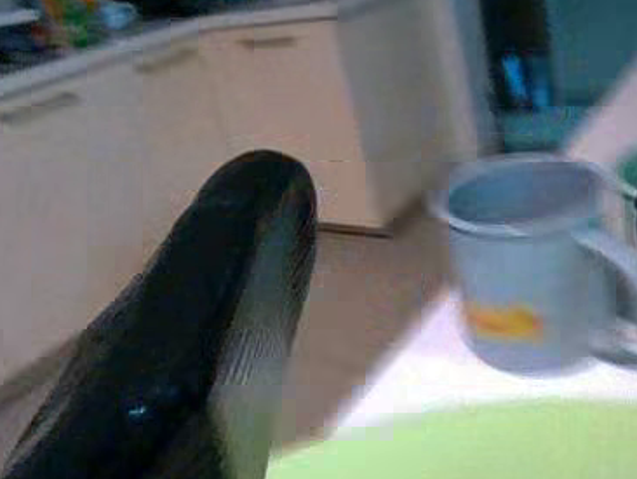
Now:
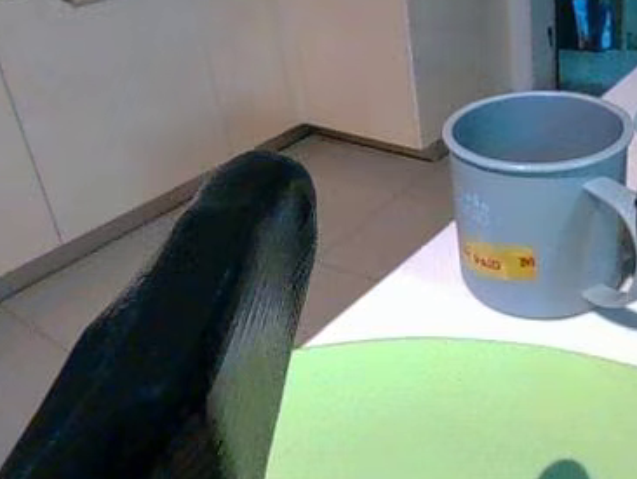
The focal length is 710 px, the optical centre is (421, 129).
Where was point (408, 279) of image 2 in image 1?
[415, 355]
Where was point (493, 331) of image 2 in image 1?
[509, 393]
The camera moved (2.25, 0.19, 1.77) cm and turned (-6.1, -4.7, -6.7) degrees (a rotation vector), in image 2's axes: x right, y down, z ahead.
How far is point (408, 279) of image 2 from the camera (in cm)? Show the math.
In image 1: (415, 355)
Lens distortion: small
Corrected for the turn = (415, 355) rotated by (6.1, 4.7, 6.7) degrees = (451, 276)
Disparity in x = 451 − 408 = 43 px
Pixels from centre = 451 − 421 = 30 px
Depth = (focal length × move right − pixels from centre × move ahead) ÷ disparity = (710 × 2.25 − 30 × 1.77) ÷ 43 = (1597.5 − 53.1) ÷ 43 = 1544.4 ÷ 43 = 35.9 cm
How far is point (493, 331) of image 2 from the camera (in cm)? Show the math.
In image 1: (509, 393)
Lens distortion: small
Corrected for the turn = (509, 393) rotated by (6.1, 4.7, 6.7) degrees = (538, 324)
Disparity in x = 538 − 493 = 45 px
Pixels from centre = 538 − 421 = 117 px
Depth = (focal length × move right − pixels from centre × move ahead) ÷ disparity = (710 × 2.25 − 117 × 1.77) ÷ 45 = (1597.5 − 207.09) ÷ 45 = 1390.41 ÷ 45 = 30.9 cm
